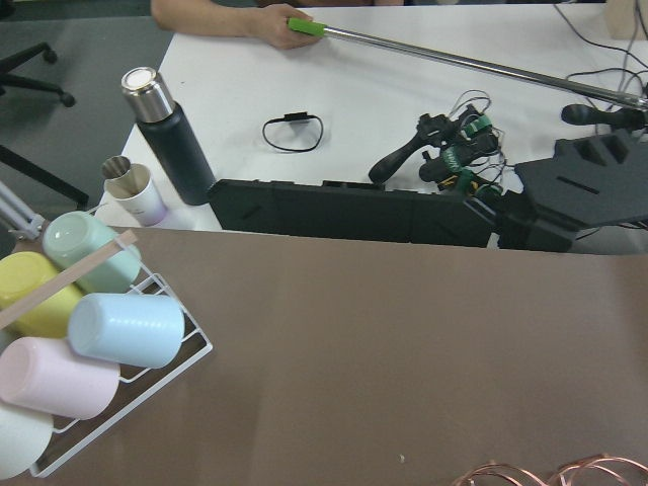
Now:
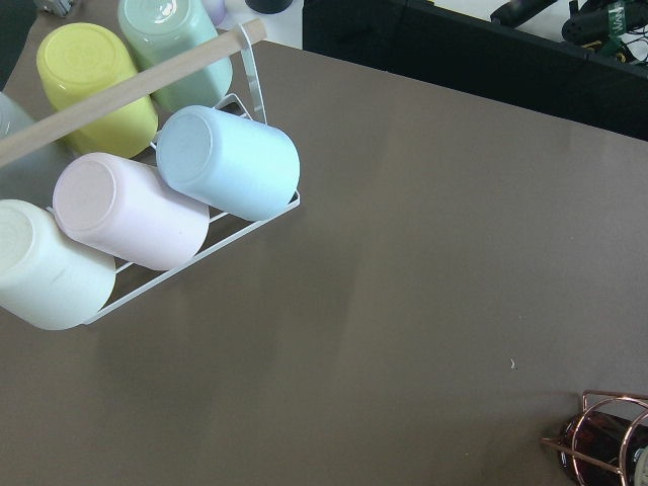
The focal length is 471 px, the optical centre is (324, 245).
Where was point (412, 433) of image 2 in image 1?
out of view
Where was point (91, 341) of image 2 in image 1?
out of view
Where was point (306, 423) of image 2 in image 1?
out of view
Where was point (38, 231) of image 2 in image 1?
out of view
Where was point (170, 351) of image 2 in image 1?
out of view
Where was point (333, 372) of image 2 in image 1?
out of view
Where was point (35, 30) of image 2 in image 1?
out of view
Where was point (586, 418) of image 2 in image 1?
out of view
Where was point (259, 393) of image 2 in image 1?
out of view
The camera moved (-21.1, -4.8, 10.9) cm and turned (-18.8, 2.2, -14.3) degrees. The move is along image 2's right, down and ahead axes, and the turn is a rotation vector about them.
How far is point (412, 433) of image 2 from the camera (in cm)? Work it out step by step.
Same point in image 1: out of view, so can't triangulate
Depth by eye ≈ 41.0 cm
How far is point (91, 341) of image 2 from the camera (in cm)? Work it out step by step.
Same point in image 1: out of view, so can't triangulate
Depth by eye ≈ 41.7 cm
